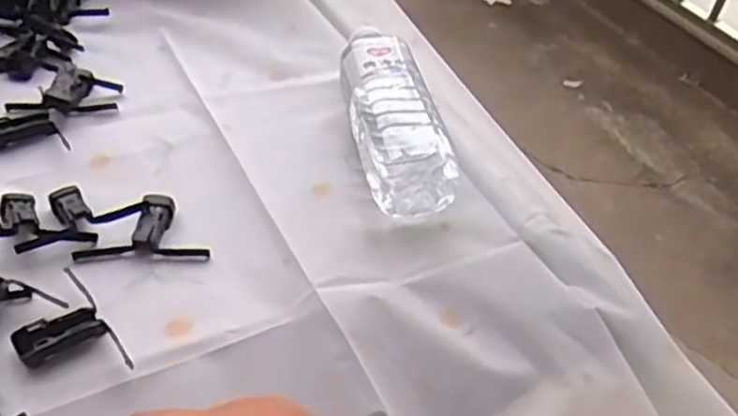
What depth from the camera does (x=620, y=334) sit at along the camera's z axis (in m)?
0.456

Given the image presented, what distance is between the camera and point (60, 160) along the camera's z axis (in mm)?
533

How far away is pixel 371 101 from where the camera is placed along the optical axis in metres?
0.555

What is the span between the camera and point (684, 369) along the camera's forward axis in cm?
46.2

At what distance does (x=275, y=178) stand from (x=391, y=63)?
0.426 feet

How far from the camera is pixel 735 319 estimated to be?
1253mm

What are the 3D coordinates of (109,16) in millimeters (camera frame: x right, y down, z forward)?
(-243, -179, 683)

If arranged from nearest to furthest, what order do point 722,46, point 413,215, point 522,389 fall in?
point 522,389 → point 413,215 → point 722,46

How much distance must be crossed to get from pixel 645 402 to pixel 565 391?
5.1 centimetres

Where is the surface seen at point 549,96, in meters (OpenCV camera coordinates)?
(0.446, -0.277, 1.812)

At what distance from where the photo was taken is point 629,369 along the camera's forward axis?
440mm

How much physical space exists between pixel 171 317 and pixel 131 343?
0.029m

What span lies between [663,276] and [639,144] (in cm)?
43.6

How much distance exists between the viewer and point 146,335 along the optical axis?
424 millimetres

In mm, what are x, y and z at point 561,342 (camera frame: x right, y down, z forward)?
(116, 81, 440)

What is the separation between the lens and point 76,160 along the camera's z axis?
1.756 feet

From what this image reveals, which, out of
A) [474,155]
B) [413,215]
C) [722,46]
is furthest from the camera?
[722,46]

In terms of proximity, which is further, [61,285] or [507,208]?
[507,208]

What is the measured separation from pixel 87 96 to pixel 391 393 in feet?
1.190

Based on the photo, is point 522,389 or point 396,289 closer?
point 522,389

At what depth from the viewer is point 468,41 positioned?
1.986m

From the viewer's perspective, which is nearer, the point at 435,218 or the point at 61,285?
the point at 61,285

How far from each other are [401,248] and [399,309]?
2.51 inches
